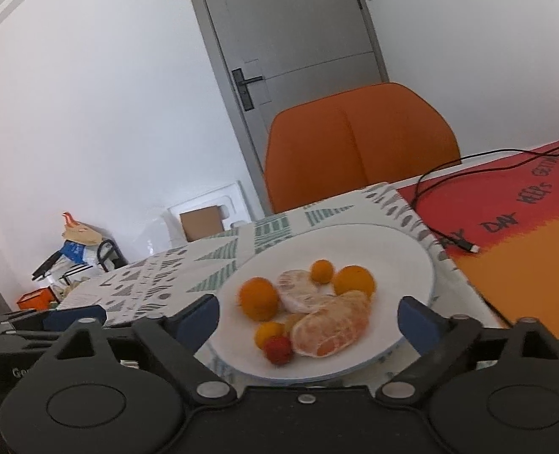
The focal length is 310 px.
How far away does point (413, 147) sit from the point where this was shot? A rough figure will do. 0.70 meters.
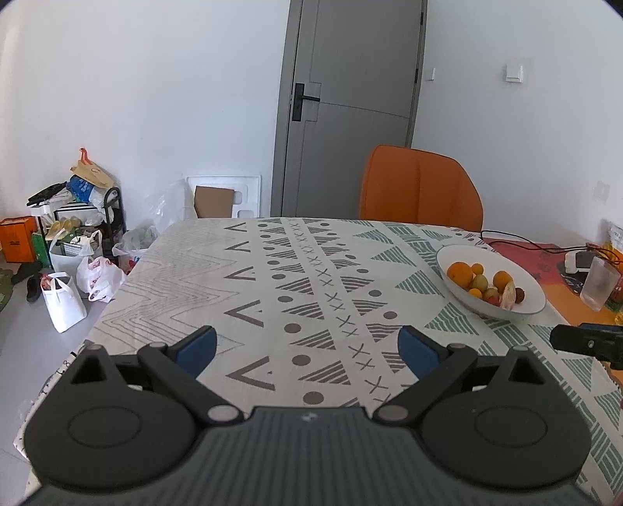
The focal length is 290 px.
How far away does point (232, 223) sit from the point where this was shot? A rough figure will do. 0.55 meters.
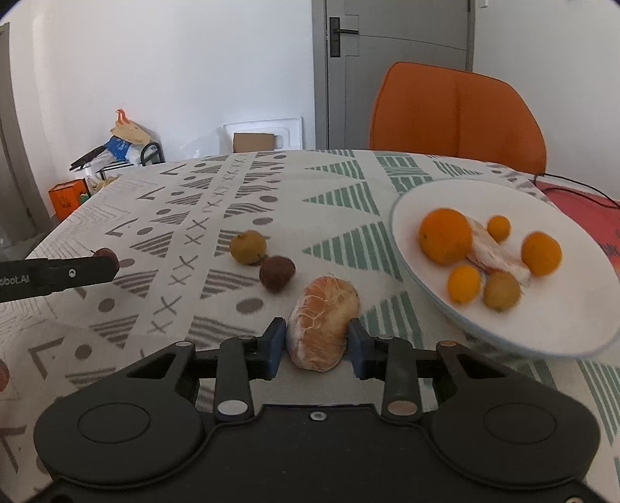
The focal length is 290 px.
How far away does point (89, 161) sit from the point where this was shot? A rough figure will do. 1.39 meters.
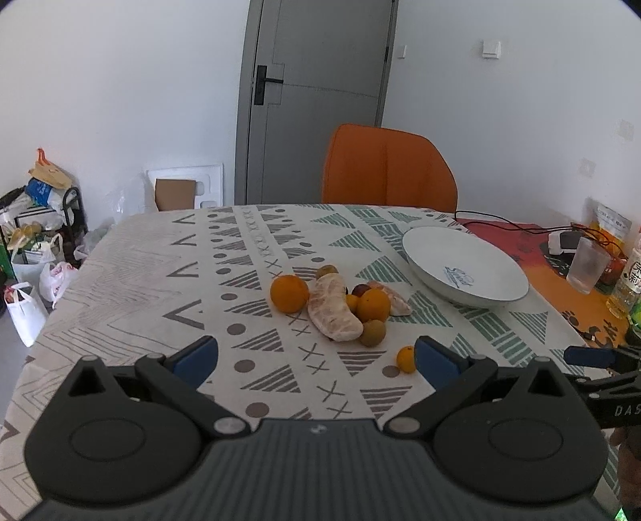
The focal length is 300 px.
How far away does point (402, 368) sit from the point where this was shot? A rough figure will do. 0.26 meters.
